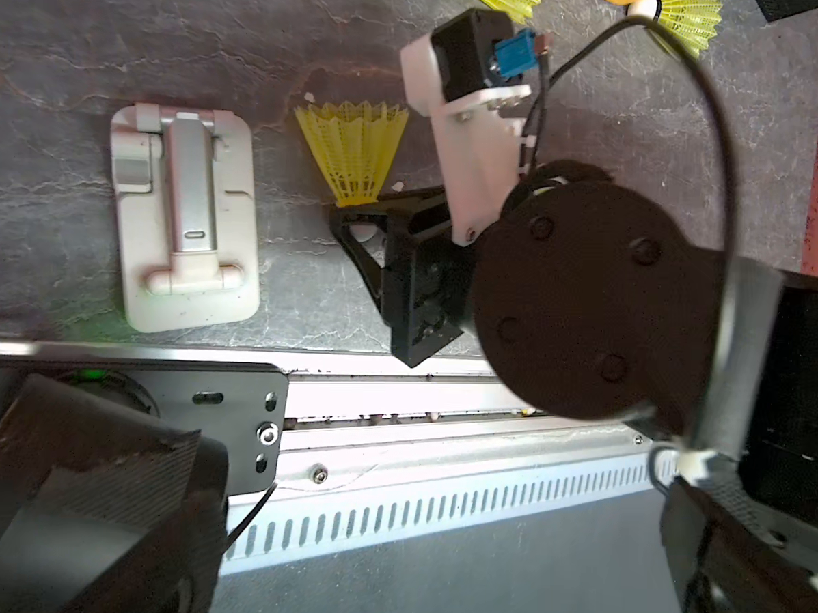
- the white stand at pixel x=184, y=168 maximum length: 11 centimeters.
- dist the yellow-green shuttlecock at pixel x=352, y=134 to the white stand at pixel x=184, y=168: 9 centimeters.
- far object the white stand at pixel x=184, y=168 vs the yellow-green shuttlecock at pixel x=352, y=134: The yellow-green shuttlecock.
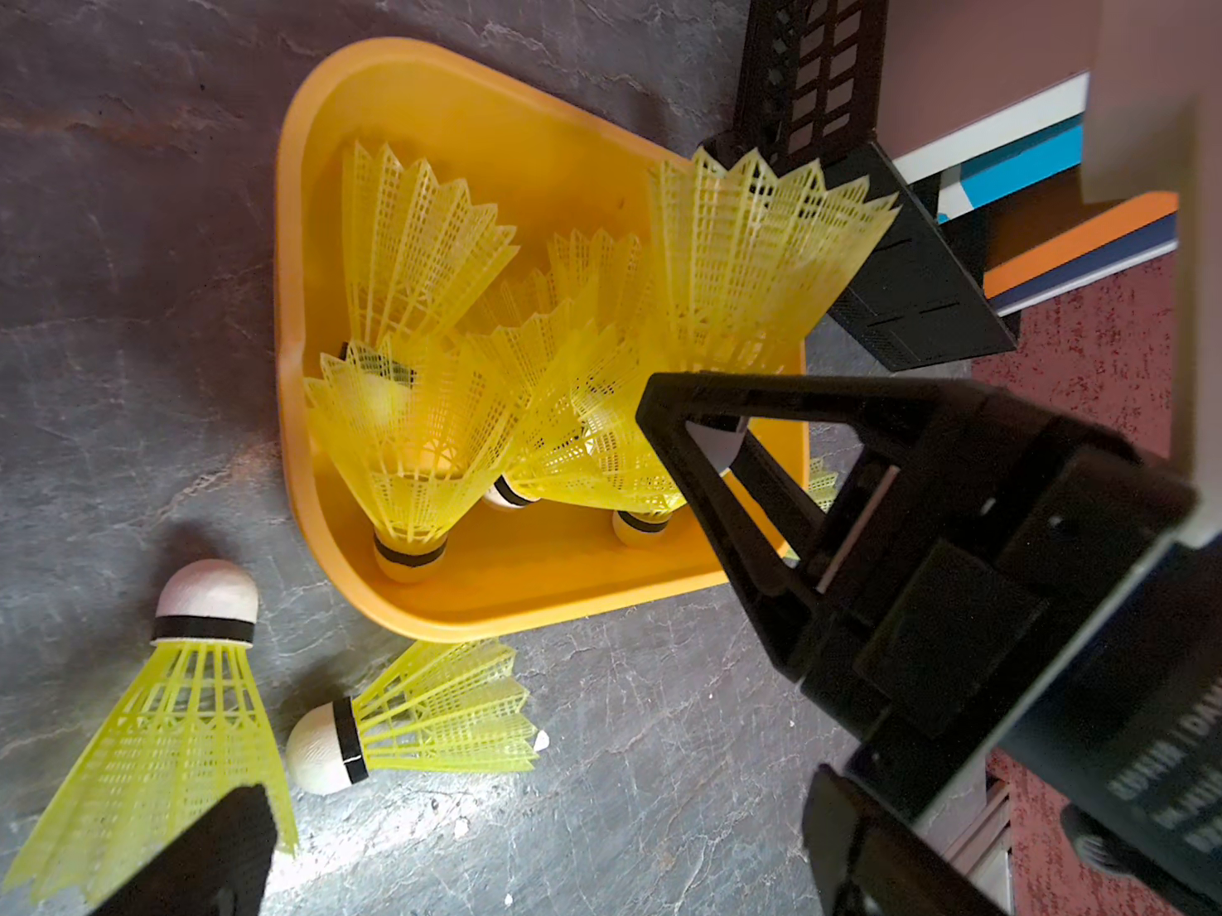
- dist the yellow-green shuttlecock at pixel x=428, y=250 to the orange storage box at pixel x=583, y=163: 8 centimeters.
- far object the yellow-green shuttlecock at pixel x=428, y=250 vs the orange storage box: The orange storage box.
